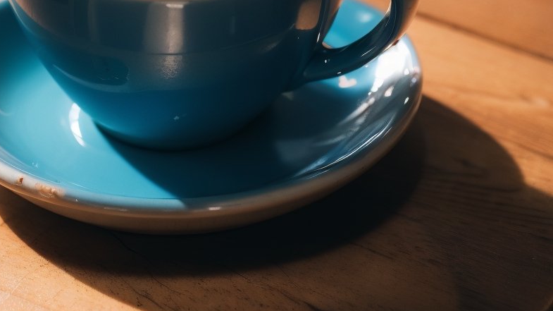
Estimate how far from the lens the blue ceramic cup at 197,20 is. Round it. -> Approximately 36 centimeters.
